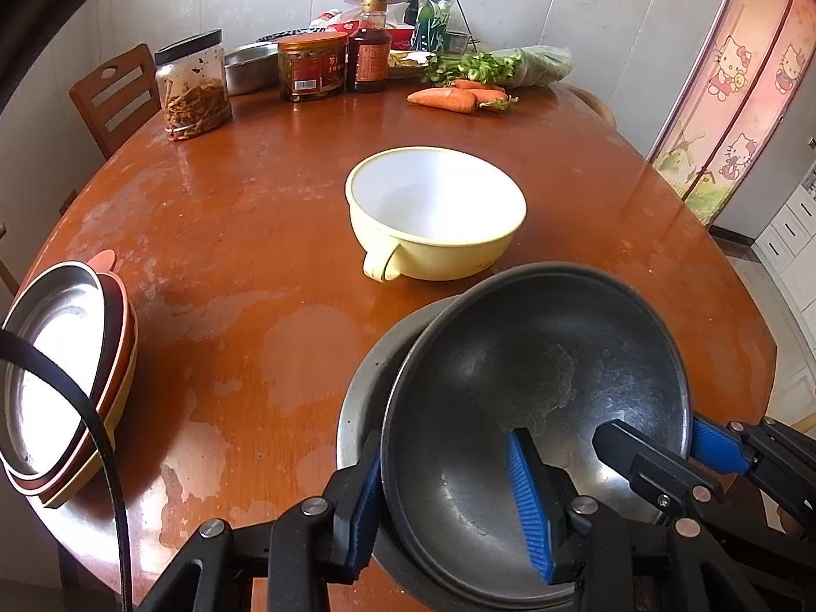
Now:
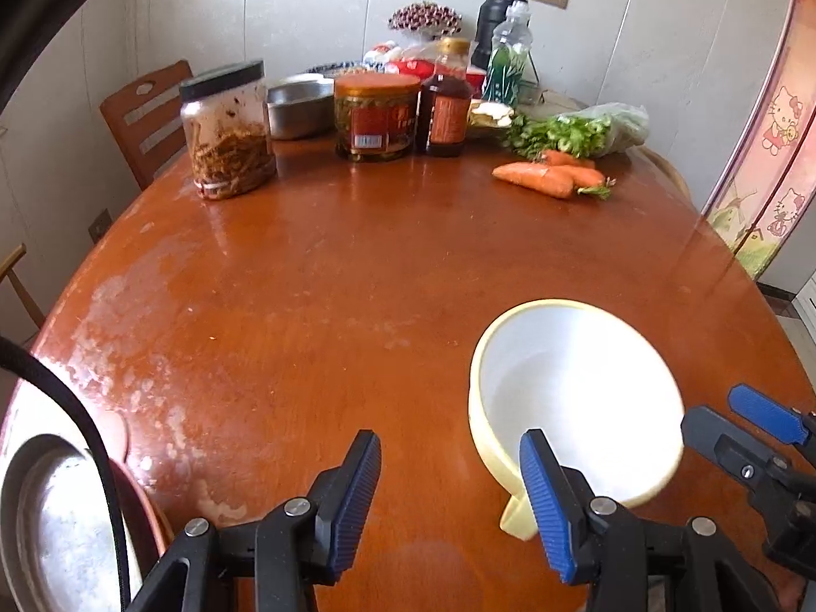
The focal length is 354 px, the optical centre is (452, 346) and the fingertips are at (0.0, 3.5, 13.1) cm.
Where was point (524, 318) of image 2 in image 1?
[397, 159]
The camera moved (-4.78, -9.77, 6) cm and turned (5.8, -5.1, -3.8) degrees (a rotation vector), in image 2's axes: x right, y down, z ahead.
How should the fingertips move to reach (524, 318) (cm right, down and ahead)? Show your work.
Match in image 1: (397, 159)
Lens distortion: too large to triangulate
Estimated depth ≈ 17.7 cm
Right of the camera = (x - centre x) * depth / focal length = (524 - 452) * 17.7 / 354 = 3.6 cm
Down from the camera = (y - centre y) * depth / focal length = (318 - 346) * 17.7 / 354 = -1.4 cm
From the fingertips = (right, down, depth) - fingertips = (3.6, -1.4, 17.7) - (0.0, 3.5, 13.1) = (3.6, -4.9, 4.6) cm
Would closing now pinch that exact spot? no
